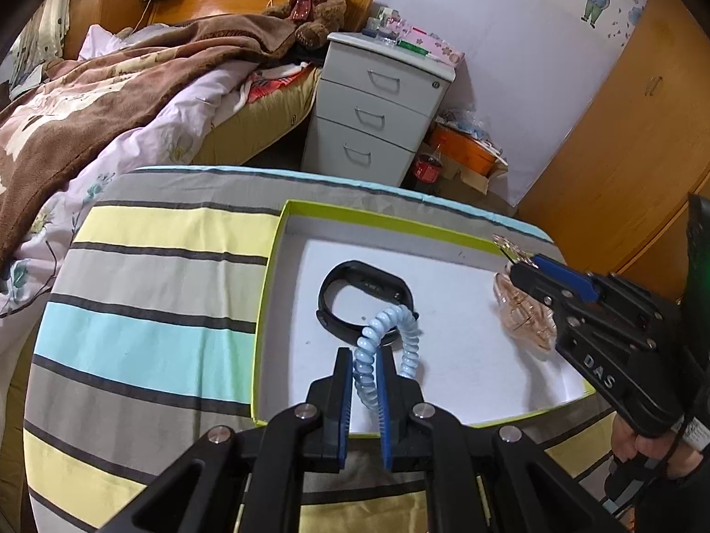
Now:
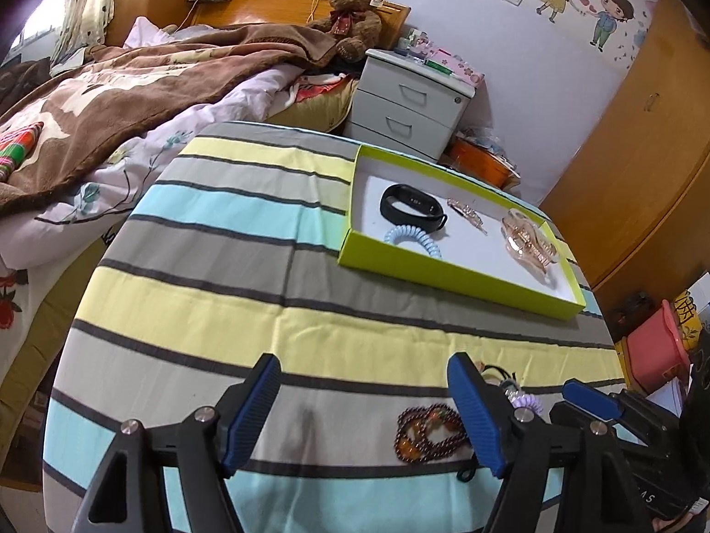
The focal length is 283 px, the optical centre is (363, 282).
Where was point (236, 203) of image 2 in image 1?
[127, 331]
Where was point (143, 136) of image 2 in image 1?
[65, 189]
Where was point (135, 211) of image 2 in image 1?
[37, 346]
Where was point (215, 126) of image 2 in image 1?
[122, 180]
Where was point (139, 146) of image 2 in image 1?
[59, 205]
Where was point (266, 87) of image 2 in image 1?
[207, 94]
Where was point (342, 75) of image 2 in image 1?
[303, 64]
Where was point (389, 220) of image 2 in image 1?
[331, 332]
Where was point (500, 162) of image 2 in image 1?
[485, 148]
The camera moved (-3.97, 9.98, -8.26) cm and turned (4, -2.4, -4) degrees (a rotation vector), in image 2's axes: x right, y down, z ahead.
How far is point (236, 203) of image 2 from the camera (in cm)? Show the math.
Same point in image 1: (127, 331)
Lens distortion: too large to triangulate
Depth by eye ≈ 21.9 cm
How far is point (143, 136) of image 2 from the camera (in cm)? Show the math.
Same point in image 1: (65, 189)
Lens distortion: too large to triangulate
Depth by eye ≈ 32.6 cm
